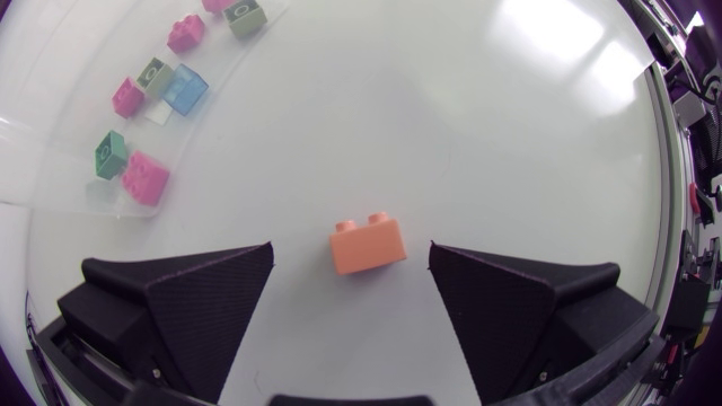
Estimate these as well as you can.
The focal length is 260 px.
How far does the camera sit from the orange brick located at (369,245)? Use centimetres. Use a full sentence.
In camera coordinates, the orange brick located at (369,245) has a depth of 11.0 centimetres.

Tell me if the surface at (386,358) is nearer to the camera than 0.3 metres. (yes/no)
yes

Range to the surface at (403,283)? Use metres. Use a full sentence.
The range from the camera to the surface at (403,283) is 0.133 metres.

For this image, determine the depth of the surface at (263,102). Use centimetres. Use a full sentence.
Seen from the camera, the surface at (263,102) lies at a depth of 16.9 centimetres.

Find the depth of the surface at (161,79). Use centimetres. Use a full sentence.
The z-distance from the camera to the surface at (161,79) is 16.9 centimetres.

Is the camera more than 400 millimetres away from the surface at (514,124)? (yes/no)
no

